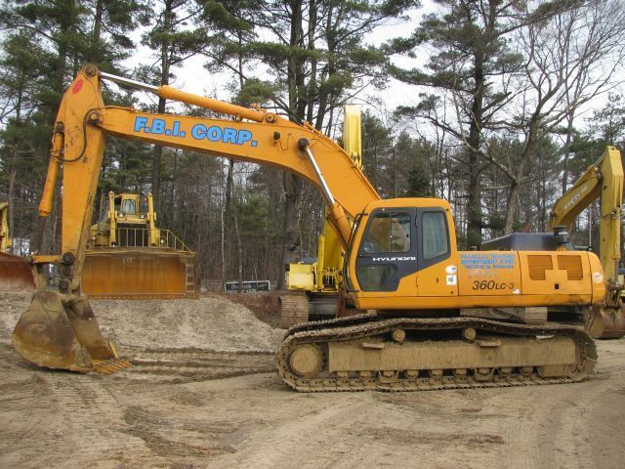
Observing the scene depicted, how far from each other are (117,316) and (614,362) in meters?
11.1

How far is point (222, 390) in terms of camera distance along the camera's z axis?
736 centimetres

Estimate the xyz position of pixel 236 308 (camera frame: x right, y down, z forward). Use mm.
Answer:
(-2261, 2203, 16781)

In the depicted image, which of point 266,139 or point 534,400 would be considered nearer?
point 534,400

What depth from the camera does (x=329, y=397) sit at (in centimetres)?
701

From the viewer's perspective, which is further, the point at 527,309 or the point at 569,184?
the point at 569,184

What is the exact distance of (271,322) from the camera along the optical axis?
54.1ft

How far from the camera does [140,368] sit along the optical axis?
28.2 ft

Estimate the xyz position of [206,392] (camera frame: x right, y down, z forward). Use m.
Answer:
(-1.36, 2.02, 7.19)

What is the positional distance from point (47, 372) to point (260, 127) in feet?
15.1

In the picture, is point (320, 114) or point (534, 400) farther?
point (320, 114)

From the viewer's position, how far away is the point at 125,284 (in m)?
16.3

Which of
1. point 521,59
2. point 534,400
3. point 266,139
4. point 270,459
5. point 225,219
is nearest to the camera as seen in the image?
point 270,459

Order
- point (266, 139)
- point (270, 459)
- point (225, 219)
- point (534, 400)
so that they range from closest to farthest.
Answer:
point (270, 459) → point (534, 400) → point (266, 139) → point (225, 219)

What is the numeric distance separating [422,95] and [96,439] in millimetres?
22539

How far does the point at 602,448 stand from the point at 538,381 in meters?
2.75

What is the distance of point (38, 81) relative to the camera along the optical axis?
2520cm

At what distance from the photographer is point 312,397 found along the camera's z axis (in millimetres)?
7008

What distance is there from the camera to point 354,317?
779 centimetres

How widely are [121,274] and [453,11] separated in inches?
670

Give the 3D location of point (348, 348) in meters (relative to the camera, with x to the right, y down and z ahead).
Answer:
(0.46, 1.48, 7.31)

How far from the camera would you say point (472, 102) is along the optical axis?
23.7 m

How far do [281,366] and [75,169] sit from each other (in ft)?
13.4
